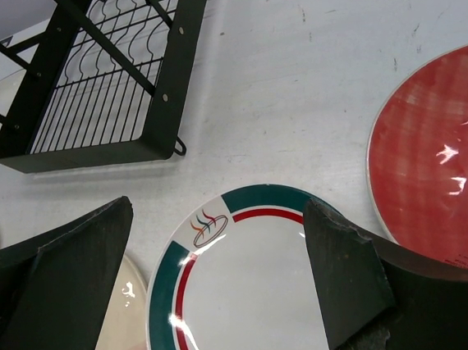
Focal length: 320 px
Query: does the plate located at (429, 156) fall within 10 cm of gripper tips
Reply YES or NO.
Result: NO
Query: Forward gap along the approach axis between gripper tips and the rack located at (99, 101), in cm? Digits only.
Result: 30.6
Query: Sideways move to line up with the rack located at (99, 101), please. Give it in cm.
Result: left by 19.5
